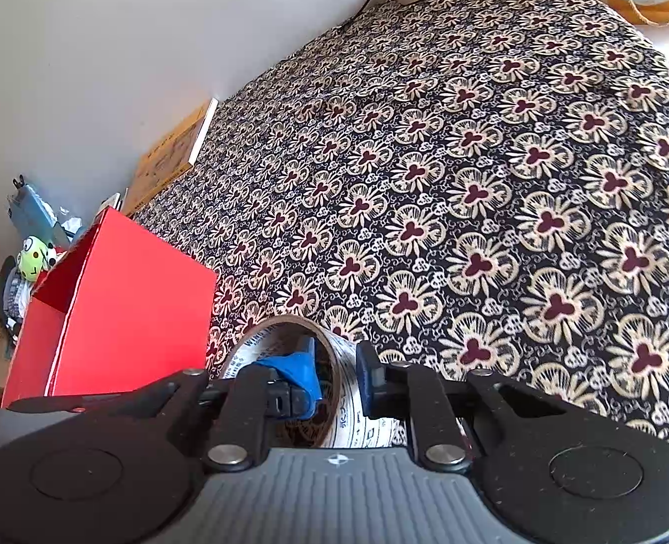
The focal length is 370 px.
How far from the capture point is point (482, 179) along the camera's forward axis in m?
0.219

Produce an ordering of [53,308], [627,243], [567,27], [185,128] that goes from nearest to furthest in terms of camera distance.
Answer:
1. [627,243]
2. [567,27]
3. [53,308]
4. [185,128]

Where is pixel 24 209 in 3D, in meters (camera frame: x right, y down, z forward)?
(-0.898, -0.166, 0.786)

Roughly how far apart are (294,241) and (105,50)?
0.574 metres

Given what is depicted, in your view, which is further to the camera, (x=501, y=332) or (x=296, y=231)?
(x=296, y=231)

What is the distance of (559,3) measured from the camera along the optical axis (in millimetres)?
237

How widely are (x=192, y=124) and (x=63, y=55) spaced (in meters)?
0.327

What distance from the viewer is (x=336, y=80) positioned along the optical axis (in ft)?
1.272

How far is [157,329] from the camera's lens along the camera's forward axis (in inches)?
10.68

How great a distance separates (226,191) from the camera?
42.1cm

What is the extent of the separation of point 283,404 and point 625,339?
0.152m

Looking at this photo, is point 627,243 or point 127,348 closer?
point 627,243

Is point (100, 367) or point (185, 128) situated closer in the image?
point (100, 367)

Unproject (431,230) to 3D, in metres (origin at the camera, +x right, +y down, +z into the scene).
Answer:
(0.061, -0.026, 0.228)

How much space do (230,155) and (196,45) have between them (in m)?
0.253

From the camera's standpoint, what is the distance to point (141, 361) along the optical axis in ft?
0.816

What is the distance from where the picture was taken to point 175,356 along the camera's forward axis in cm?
27.9

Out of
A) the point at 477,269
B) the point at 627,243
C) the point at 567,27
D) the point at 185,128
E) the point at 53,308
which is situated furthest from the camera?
the point at 185,128

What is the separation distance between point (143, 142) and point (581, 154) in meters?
0.786

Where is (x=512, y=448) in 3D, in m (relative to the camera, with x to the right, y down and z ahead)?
(0.031, 0.032, 0.055)

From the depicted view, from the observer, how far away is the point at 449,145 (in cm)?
25.0

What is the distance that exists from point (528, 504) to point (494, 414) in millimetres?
27

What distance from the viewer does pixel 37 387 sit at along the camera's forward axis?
35.8cm
